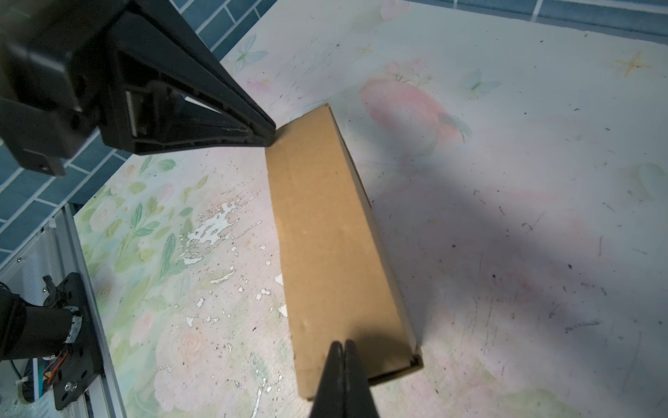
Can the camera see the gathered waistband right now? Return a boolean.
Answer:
false
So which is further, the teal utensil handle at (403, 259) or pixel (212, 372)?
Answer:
not found
